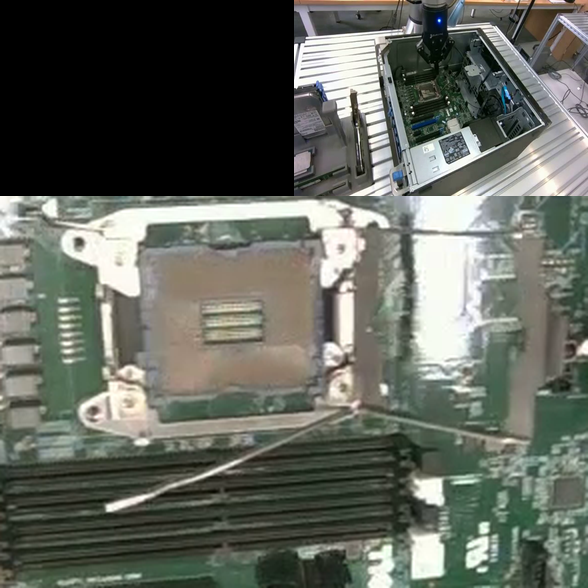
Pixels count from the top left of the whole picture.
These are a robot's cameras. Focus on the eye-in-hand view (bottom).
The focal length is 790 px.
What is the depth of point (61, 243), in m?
0.244
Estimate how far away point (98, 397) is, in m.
0.255
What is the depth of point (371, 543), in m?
0.283
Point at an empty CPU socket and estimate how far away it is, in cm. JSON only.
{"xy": [228, 315], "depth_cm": 25.4}
